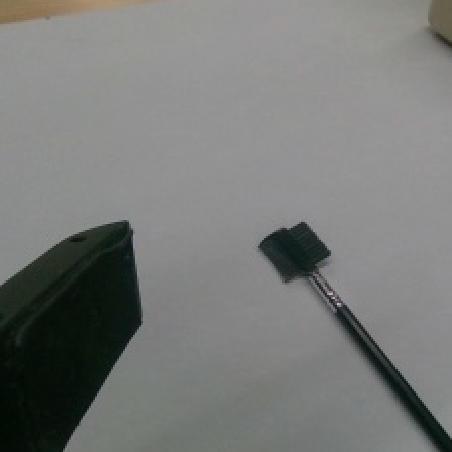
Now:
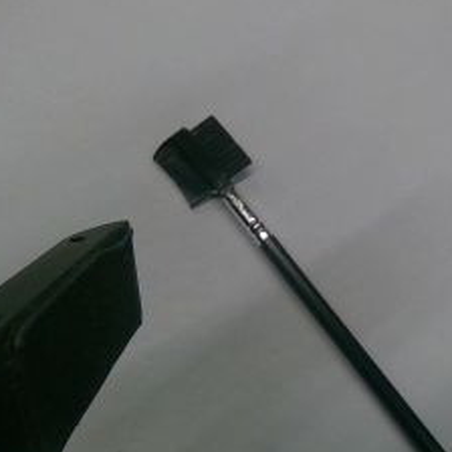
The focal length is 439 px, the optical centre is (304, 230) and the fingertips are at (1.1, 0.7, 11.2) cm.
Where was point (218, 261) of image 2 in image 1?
[303, 322]
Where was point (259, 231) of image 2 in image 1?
[335, 301]
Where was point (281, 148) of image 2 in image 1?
[353, 247]
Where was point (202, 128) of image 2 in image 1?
[296, 228]
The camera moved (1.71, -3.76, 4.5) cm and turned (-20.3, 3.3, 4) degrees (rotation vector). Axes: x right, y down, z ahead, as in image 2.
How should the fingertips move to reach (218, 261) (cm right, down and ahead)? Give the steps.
Match in image 1: (303, 322)
Lens distortion: small
With the camera's turn undone = (303, 322) rotated by (20.3, -3.3, -4) degrees = (278, 166)
Shift in y = 166 - 261 = -95 px
Pixels from centre = 166 - 230 = -64 px
Depth = (focal length * move down - pixels from centre * move ahead) / shift = (439 * (-3.76) - (-64) * 4.5) / (-95) = (-1650.64 - (-288)) / (-95) = -1362.64 / (-95) = 14.3 cm
Right of the camera = (x - centre x) * depth / focal length = (218 - 304) * 14.3 / 439 = -2.8 cm
Down from the camera = (y - centre y) * depth / focal length = (261 - 230) * 14.3 / 439 = 1.0 cm
Offset = (right, down, depth) - fingertips = (-2.8, 1.0, 14.3) - (1.1, 0.7, 11.2) = (-3.9, 0.3, 3.1) cm
If I closed now, would that point be between the fingertips? no
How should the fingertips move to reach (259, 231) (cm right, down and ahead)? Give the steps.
Match in image 1: (335, 301)
Lens distortion: small
With the camera's turn undone = (335, 301) rotated by (20.3, -3.3, -4) degrees = (309, 142)
Shift in y = 142 - 231 = -89 px
Pixels from centre = 142 - 230 = -88 px
Depth = (focal length * move down - pixels from centre * move ahead) / shift = (439 * (-3.76) - (-88) * 4.5) / (-89) = (-1650.64 - (-396)) / (-89) = -1254.64 / (-89) = 14.1 cm
Right of the camera = (x - centre x) * depth / focal length = (259 - 304) * 14.1 / 439 = -1.4 cm
Down from the camera = (y - centre y) * depth / focal length = (231 - 230) * 14.1 / 439 = 0.0 cm
Offset = (right, down, depth) - fingertips = (-1.4, 0.0, 14.1) - (1.1, 0.7, 11.2) = (-2.5, -0.7, 2.9) cm
If I closed now, would that point be between the fingertips? no
